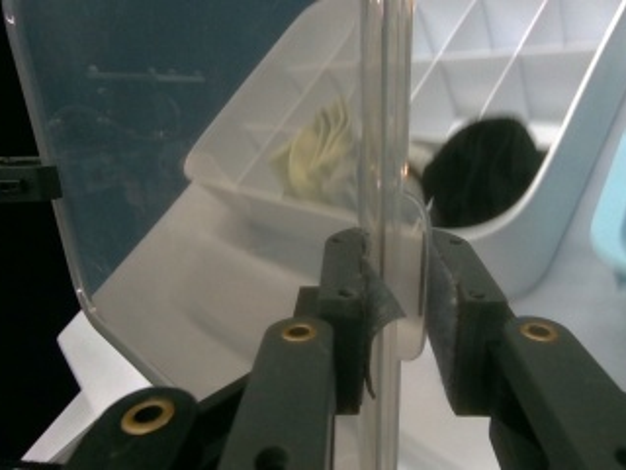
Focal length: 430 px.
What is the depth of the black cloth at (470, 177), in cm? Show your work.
Actual span ≈ 5.8 cm
Edge pixels: (432, 201), (532, 140)
Apparent span = √((532 - 432)² + (201 - 140)²) = 117 px
Depth = focal length · actual span / apparent span = 430 · 5.8 / 117 = 21.3 cm
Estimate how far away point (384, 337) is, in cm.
8.8
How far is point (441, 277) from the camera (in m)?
0.09
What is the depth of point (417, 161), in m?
0.24
